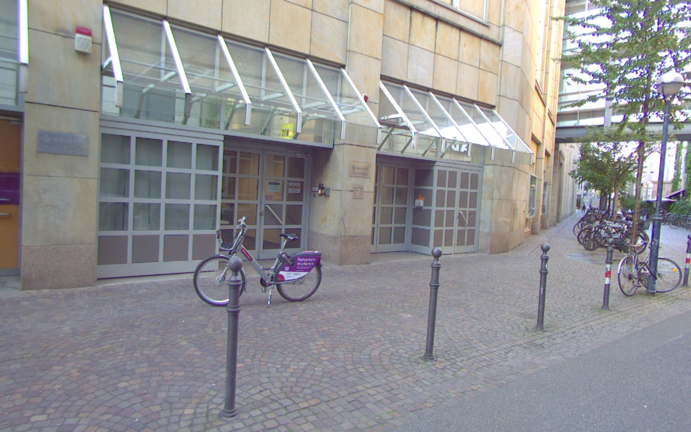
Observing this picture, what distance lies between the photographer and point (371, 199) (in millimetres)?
10836

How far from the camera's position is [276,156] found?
36.0 feet

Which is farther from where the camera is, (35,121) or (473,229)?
(473,229)

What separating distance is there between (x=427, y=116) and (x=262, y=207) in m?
4.61

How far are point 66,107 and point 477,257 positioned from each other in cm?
901

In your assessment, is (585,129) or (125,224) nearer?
(125,224)

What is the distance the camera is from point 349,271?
8.41m

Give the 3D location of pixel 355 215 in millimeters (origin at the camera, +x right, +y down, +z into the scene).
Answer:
(201, -14, 8946)

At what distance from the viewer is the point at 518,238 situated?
15.1 m

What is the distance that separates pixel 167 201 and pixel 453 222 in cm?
747

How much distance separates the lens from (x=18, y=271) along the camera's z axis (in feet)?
17.5

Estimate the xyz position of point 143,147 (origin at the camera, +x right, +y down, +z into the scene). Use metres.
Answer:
(-3.22, -1.05, 6.67)

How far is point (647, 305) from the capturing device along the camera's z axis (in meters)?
7.24

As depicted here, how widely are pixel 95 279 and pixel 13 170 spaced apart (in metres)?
1.94

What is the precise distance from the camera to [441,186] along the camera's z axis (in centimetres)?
1117

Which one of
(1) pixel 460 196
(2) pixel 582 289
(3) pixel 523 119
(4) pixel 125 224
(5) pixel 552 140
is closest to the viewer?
(4) pixel 125 224

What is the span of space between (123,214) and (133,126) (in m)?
1.31

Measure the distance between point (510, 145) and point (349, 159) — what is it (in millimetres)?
4307

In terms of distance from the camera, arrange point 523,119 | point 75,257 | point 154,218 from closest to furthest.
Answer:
point 75,257
point 154,218
point 523,119

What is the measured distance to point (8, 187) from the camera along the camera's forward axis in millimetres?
6026

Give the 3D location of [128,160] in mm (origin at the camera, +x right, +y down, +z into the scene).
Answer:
(-3314, -808, 6376)

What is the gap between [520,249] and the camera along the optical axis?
12675mm
